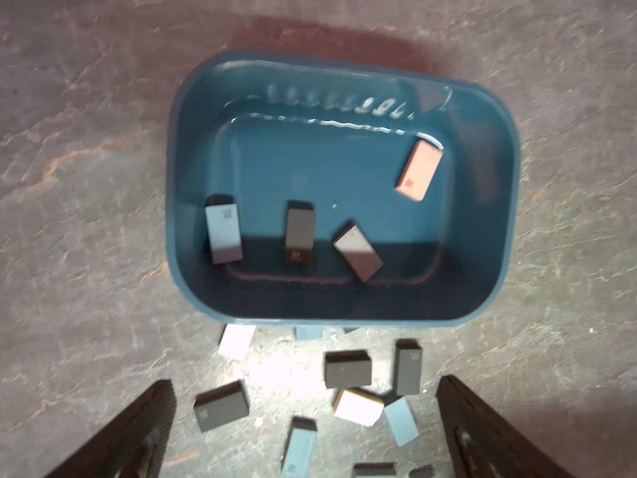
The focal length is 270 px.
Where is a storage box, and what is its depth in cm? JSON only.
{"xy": [174, 175], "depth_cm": 16.6}
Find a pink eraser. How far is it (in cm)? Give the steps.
Pixel: (418, 170)
Opposite edges: (406, 164), (433, 176)
Span in the image = √((433 − 406)² + (176 − 164)²) = 30 px
Physical span ≈ 2.7 cm
Distance from the camera = focal length × physical span ÷ span in the image = 270 × 2.7 ÷ 30 = 24.3 cm
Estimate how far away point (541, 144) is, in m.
0.272
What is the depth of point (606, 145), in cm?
28.2
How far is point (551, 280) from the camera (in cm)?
28.8
